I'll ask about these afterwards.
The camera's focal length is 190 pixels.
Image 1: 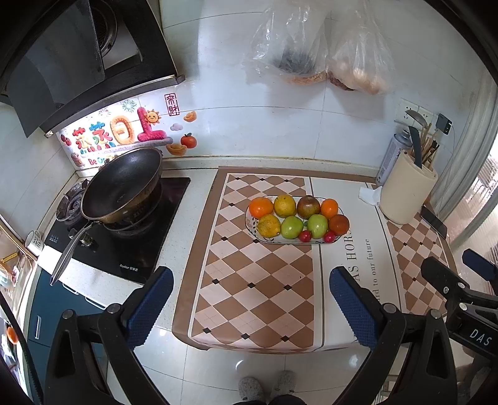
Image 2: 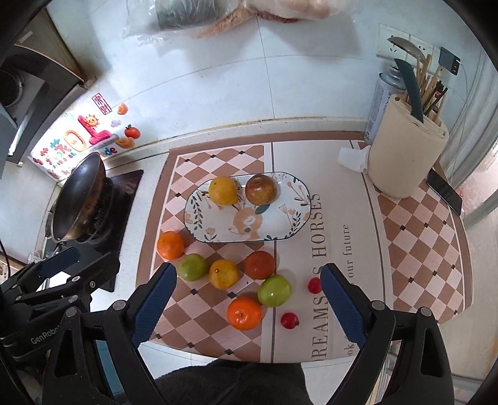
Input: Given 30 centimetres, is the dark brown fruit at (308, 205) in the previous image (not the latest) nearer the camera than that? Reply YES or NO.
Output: NO.
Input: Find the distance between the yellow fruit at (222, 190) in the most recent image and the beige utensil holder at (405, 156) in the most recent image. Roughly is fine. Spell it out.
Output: Thirty-seven centimetres.
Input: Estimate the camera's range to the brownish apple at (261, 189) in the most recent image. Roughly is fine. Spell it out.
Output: Thirty-seven centimetres.
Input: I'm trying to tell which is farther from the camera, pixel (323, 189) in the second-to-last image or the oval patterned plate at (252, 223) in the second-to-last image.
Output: Pixel (323, 189) in the second-to-last image.
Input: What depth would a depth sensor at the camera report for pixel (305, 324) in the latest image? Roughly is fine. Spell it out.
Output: Thirty centimetres.
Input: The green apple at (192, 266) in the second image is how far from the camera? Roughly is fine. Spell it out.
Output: Thirty-four centimetres.
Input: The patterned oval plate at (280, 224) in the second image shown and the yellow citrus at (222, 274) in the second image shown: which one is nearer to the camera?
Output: The yellow citrus.
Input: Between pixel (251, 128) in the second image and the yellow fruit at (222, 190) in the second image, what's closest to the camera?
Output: The yellow fruit at (222, 190) in the second image.
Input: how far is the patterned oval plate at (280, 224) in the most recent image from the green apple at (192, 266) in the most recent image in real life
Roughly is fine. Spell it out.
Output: Nineteen centimetres.
